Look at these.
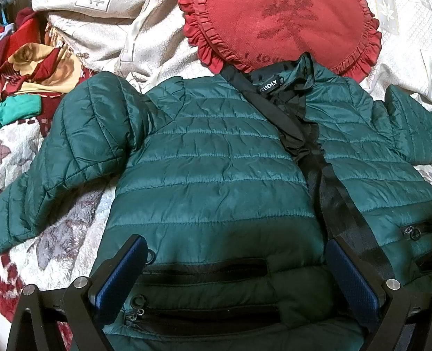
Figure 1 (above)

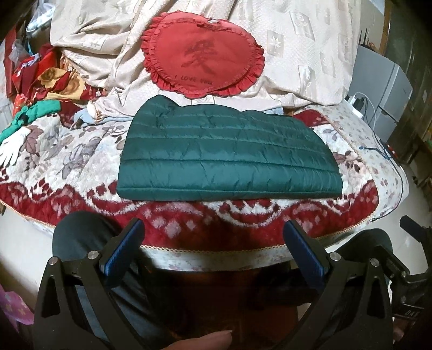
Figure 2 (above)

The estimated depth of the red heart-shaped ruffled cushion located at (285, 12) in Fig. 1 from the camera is 294 mm.
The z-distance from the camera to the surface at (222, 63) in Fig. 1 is 390 mm.
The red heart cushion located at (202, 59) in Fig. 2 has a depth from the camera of 466 mm.
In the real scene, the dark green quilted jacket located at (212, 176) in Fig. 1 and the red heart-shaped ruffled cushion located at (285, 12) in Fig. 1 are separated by 332 mm, point to point.
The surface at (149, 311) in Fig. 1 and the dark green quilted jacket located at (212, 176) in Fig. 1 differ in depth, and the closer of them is the surface at (149, 311) in Fig. 1.
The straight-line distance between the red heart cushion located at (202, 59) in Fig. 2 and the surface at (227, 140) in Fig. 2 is 378 mm.
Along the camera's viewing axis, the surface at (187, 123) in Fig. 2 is 323 mm out.
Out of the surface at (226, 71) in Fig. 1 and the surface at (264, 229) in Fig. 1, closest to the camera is the surface at (264, 229) in Fig. 1.
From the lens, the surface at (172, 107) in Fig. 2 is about 371 mm away.
